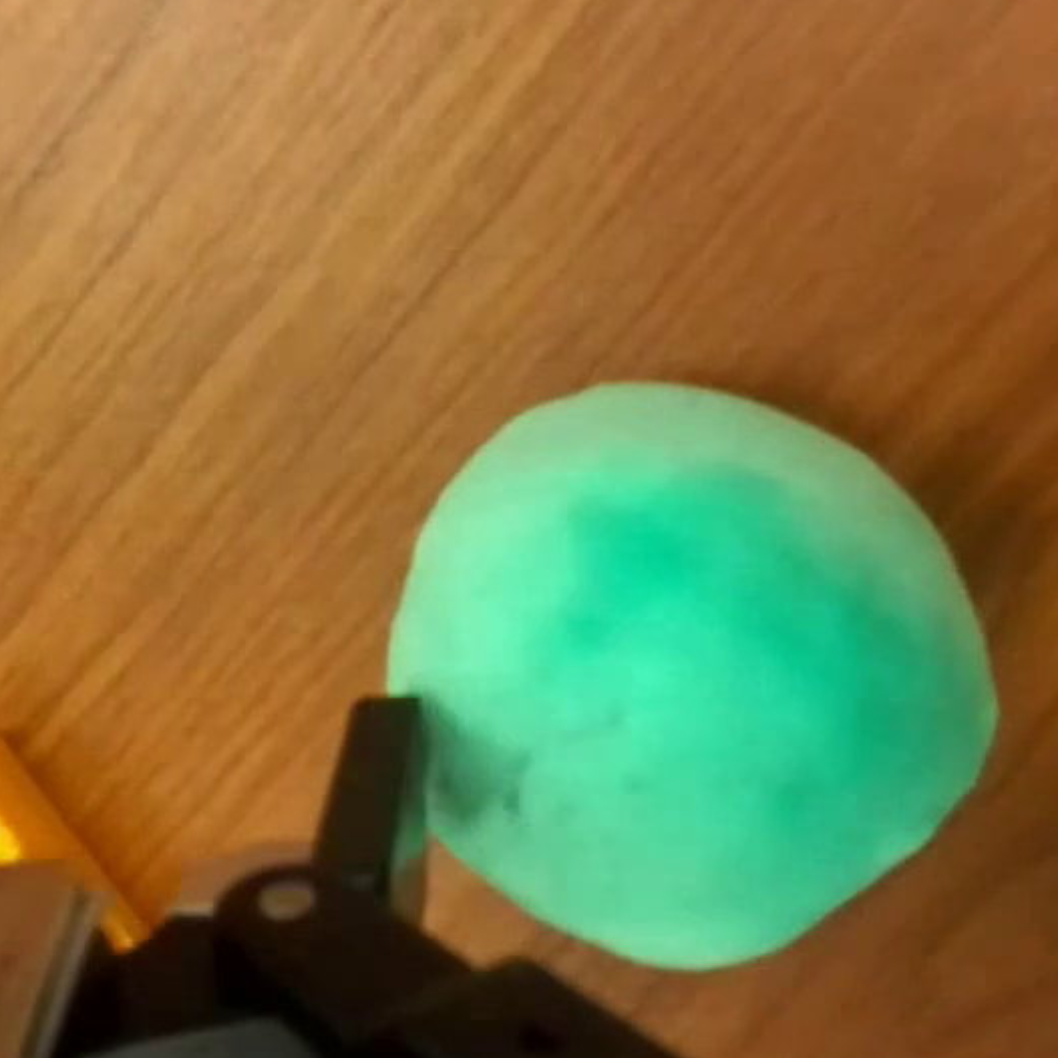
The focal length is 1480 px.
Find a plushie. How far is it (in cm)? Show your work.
Pixel: (690, 666)
Edge pixels: (448, 482), (908, 858)
Span in the image = sqrt((908 - 448)^2 + (858 - 482)^2) = 594 px
Real span: about 6.8 cm
Distance = focal length * real span / span in the image = 1480 * 6.8 / 594 = 16.9 cm
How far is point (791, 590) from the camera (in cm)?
15.7
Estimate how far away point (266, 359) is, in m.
0.208
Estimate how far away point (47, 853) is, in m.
0.226
